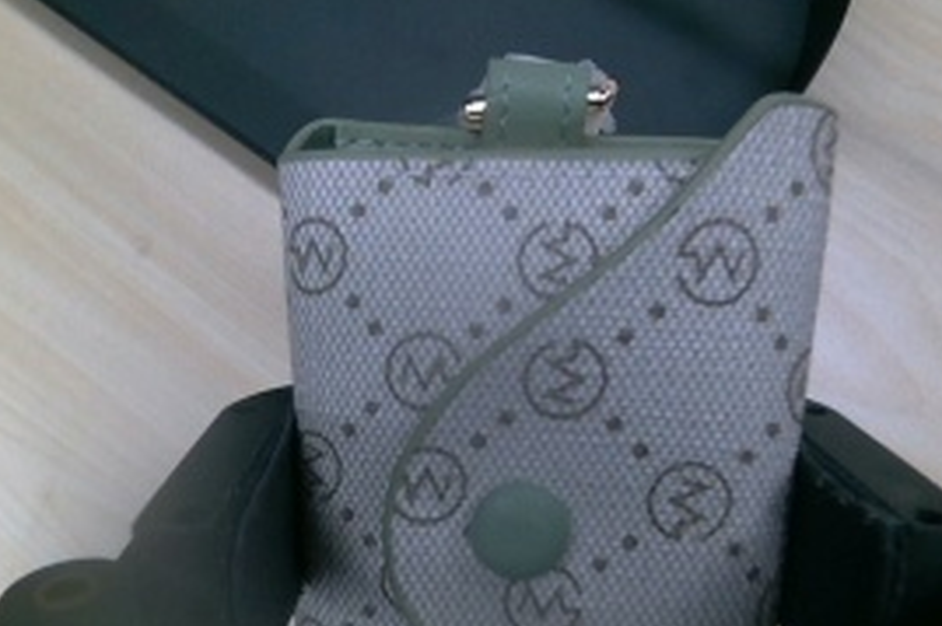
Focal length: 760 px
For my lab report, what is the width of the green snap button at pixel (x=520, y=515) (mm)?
~10 mm
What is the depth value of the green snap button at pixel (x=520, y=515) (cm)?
~8 cm
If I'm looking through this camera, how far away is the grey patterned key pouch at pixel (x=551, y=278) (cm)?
~7 cm
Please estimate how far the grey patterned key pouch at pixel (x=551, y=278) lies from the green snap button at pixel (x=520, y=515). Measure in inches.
~1 in
